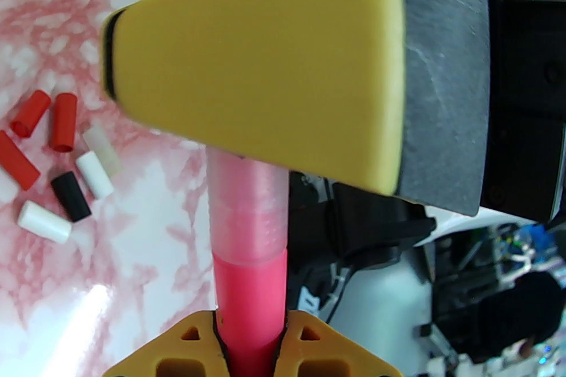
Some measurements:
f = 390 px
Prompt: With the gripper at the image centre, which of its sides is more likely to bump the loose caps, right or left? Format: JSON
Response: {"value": "left"}

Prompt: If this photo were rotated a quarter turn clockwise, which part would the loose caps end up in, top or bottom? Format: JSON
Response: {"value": "top"}

